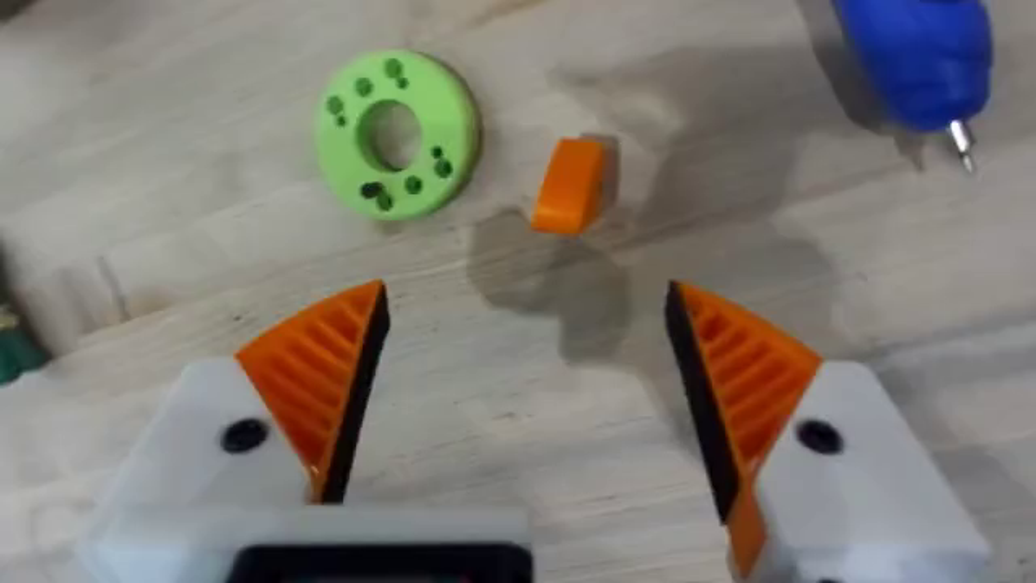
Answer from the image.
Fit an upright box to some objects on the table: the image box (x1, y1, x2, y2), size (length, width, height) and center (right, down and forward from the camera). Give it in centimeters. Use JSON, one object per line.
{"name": "orange plastic block", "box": [531, 138, 605, 235], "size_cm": [4.0, 2.3, 9.0], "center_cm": [2.9, -5.0, 27.3]}
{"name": "green plastic ring", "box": [316, 50, 479, 220], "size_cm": [8.8, 8.5, 2.8], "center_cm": [-6.4, -8.3, 31.9]}

